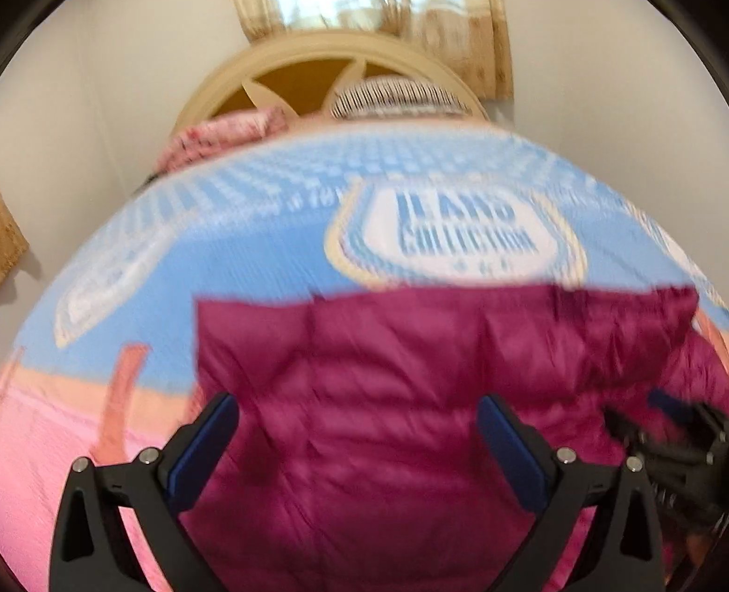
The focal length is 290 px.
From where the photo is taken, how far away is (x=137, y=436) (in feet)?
0.510

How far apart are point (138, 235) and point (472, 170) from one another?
0.694 metres

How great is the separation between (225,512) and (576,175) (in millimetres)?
814

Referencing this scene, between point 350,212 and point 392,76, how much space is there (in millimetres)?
1298

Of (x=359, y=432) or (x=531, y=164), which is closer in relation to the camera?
(x=359, y=432)

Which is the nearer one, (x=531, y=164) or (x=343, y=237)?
(x=343, y=237)

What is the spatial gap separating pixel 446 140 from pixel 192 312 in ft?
2.449

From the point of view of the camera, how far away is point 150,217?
1.731ft

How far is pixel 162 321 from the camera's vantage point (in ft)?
0.827

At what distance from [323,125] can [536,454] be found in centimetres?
124.5

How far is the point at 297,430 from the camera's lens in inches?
5.59

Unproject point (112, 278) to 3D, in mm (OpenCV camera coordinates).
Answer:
(-425, -37, 344)

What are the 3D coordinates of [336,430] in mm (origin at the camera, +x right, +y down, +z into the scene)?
(-15, 71, 140)

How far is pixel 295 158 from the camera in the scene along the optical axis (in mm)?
638

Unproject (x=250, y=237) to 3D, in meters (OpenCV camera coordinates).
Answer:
(-0.151, -0.080, 0.357)

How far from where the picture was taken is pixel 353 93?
3.509 feet

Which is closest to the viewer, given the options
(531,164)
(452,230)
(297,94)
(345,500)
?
(345,500)

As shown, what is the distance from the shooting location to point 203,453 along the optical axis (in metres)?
0.070

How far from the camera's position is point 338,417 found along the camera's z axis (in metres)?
0.143

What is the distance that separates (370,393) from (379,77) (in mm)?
1564

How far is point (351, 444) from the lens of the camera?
0.136m

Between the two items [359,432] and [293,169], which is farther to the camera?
[293,169]

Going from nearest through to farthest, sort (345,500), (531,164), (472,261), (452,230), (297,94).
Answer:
(345,500) < (472,261) < (452,230) < (531,164) < (297,94)
